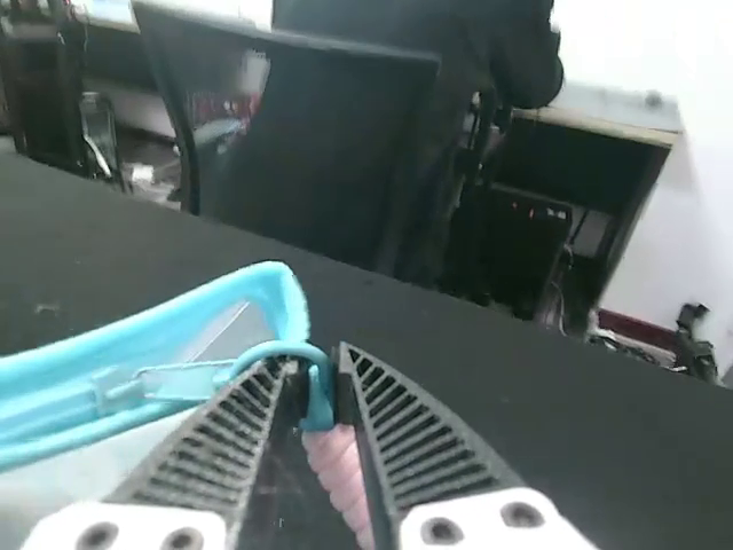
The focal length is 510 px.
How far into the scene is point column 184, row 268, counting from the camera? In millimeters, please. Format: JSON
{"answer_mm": 461}
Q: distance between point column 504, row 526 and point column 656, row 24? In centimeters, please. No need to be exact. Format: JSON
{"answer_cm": 157}
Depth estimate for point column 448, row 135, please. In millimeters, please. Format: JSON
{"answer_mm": 854}
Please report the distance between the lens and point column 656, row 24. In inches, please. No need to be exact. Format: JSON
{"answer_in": 52}
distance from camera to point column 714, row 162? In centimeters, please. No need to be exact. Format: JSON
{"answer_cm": 132}
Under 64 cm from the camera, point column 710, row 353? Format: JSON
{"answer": false}
